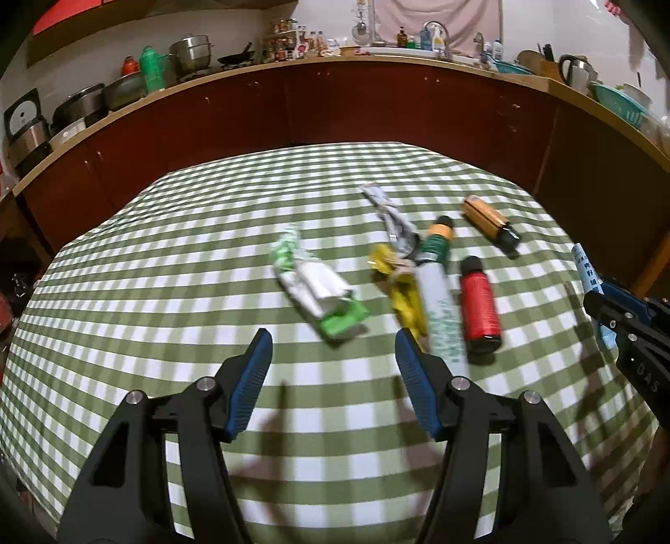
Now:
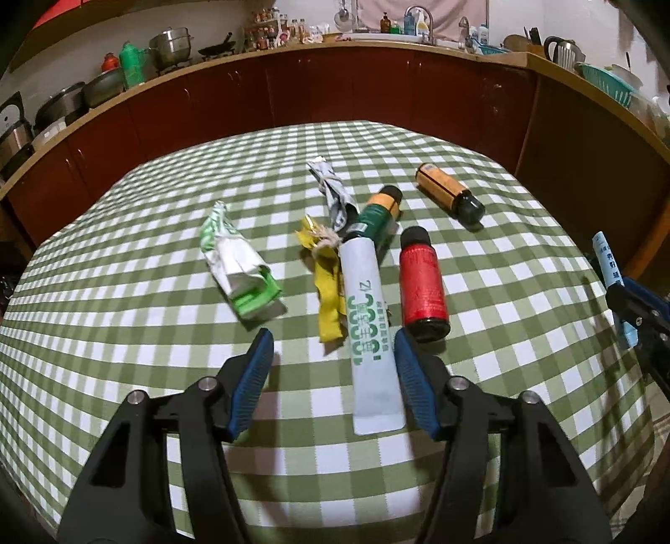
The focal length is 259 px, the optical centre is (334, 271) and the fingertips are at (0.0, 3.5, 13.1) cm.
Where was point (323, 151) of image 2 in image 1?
[367, 174]
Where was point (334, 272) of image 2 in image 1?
[408, 295]
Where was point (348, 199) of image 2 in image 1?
[413, 229]
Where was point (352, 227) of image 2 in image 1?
[423, 256]
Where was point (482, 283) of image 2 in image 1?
[523, 305]
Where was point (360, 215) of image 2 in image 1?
[426, 244]
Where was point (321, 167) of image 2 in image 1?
[375, 192]
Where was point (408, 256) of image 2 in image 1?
[469, 283]
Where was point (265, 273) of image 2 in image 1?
[351, 296]
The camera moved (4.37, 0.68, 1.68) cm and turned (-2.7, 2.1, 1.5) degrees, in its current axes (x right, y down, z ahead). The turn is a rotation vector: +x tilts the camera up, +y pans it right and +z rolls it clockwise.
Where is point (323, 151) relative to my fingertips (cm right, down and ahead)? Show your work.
Match in image 1: (367, 174)
Lens distortion: too large to triangulate
Depth ≈ 31.4 cm
Right of the camera ≈ -1.4 cm
Down from the camera ≈ -15.7 cm
Offset = (right, down, depth) - fingertips = (-1.4, -15.7, 31.4) - (0.0, 3.5, 13.1) = (-1.4, -19.2, 18.3) cm
Between the fingers? no
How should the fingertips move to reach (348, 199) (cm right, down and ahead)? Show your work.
Match in image 1: (413, 229)
Lens distortion: too large to triangulate
Depth ≈ 17.5 cm
Right of the camera = (x - centre x) × depth / focal length = (348 - 334) × 17.5 / 259 = 0.9 cm
Down from the camera = (y - centre y) × depth / focal length = (199 - 271) × 17.5 / 259 = -4.9 cm
Offset = (right, down, depth) - fingertips = (0.9, -4.9, 17.5) - (0.0, 3.5, 13.1) = (0.9, -8.4, 4.4) cm
Between the fingers? no
